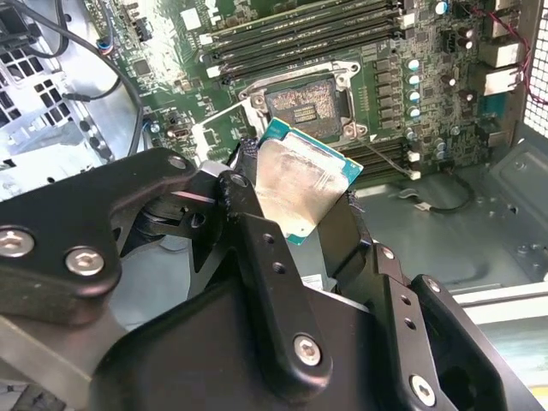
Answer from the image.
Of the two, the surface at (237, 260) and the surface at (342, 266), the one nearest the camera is the surface at (237, 260).
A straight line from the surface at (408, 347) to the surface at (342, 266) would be 55 millimeters long.
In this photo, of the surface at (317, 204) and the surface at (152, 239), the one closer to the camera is the surface at (152, 239).
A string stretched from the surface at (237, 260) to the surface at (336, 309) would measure 28 millimeters.
